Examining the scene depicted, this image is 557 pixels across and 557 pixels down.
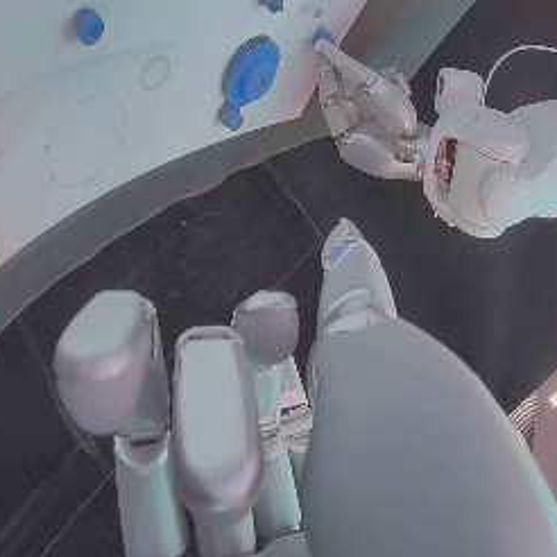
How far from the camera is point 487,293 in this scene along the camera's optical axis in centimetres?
94.6

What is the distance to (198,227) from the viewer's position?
0.915m

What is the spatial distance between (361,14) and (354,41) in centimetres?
4.4

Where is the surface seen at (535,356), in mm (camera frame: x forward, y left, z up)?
(922, -1027, -223)

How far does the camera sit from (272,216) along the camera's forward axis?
1017mm

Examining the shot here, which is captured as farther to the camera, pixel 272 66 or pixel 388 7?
pixel 388 7

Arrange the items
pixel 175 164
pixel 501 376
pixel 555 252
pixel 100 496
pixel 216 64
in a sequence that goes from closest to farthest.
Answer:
pixel 216 64 < pixel 175 164 < pixel 100 496 < pixel 555 252 < pixel 501 376

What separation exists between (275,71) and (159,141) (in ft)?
0.395

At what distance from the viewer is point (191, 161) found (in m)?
0.335

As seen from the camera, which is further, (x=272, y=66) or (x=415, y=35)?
(x=415, y=35)

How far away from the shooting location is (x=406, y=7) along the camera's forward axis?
0.378 metres

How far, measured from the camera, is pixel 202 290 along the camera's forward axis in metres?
0.865

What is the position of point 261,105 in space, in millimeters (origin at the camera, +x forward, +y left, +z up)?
(355, 26, 165)

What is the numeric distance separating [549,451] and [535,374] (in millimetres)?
1216

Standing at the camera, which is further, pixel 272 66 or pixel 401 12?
pixel 401 12

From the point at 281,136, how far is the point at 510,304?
0.991 metres

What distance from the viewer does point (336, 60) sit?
11.79 inches

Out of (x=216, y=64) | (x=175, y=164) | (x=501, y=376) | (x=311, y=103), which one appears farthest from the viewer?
(x=501, y=376)

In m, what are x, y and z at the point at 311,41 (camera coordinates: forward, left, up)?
(0.317, -0.026, 0.215)

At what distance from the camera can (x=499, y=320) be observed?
952mm

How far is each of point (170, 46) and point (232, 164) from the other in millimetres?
210

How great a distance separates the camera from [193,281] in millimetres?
864

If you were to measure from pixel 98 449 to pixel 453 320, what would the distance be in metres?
1.178
